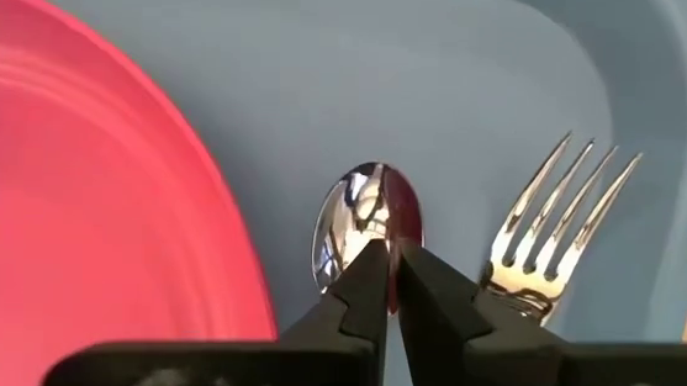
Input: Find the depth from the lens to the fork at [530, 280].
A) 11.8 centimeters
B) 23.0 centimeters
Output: A) 11.8 centimeters
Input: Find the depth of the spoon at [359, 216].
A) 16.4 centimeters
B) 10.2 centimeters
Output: B) 10.2 centimeters
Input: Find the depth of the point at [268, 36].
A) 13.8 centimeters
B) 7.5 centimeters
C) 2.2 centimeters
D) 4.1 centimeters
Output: A) 13.8 centimeters
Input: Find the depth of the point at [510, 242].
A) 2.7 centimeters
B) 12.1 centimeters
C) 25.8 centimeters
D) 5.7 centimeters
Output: B) 12.1 centimeters
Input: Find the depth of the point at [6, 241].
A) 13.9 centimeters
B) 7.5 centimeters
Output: A) 13.9 centimeters
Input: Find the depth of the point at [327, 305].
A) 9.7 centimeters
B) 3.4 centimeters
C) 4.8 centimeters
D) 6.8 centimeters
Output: D) 6.8 centimeters
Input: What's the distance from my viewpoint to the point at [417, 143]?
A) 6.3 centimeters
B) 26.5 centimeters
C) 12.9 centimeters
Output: C) 12.9 centimeters
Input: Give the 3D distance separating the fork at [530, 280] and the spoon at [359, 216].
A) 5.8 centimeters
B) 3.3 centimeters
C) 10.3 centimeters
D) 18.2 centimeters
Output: A) 5.8 centimeters
